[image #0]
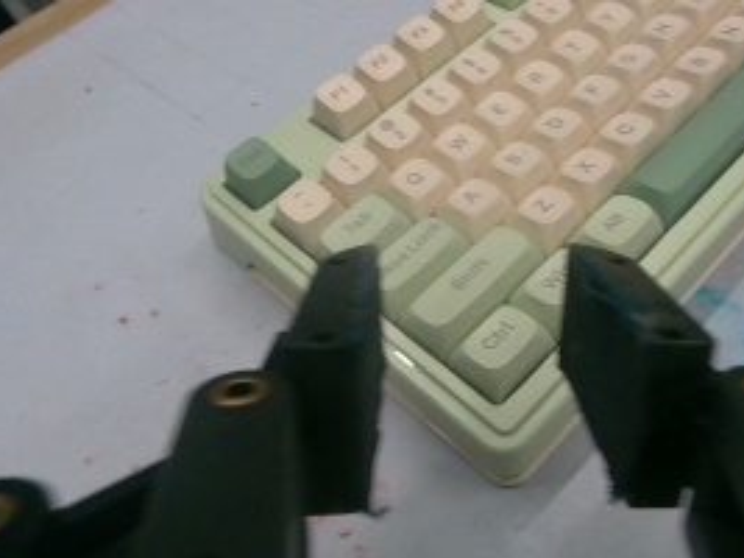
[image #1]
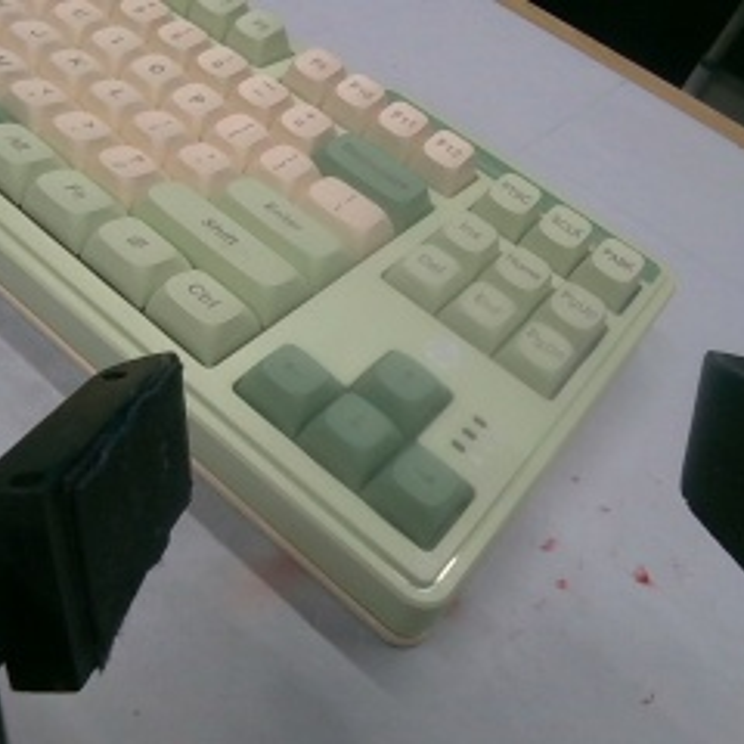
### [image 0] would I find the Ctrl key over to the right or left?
right

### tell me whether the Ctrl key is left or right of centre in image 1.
left

